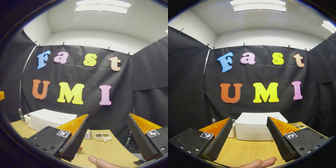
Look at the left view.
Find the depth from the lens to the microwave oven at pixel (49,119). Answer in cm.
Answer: around 52.2 centimetres
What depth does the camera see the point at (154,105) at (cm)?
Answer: around 47.8 centimetres
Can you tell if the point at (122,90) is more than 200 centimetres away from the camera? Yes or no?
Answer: no
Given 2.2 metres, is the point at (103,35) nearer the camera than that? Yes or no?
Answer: yes
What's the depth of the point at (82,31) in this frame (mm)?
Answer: around 1212 millimetres
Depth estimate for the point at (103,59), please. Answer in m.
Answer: around 1.053 metres
